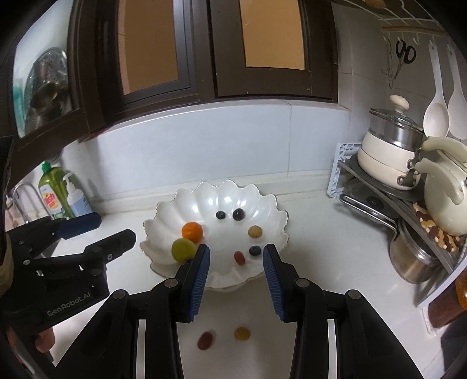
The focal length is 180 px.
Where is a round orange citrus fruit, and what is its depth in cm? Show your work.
Location: (192, 231)
Edge pixels: (182, 226), (202, 236)
Size in pixels = sqrt((202 - 182)^2 + (236 - 226)^2) = 22 px
Physical size ≈ 4.6 cm
Depth = focal length * physical size / size in pixels = 180 * 4.6 / 22 = 37.6 cm
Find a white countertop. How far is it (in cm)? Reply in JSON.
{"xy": [335, 247], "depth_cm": 33.4}
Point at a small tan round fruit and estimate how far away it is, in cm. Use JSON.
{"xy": [255, 232], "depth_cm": 35.9}
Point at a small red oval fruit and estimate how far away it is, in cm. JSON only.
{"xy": [239, 258], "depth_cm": 31.7}
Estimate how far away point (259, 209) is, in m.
0.397
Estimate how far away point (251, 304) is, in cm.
26.2
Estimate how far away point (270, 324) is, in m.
0.228
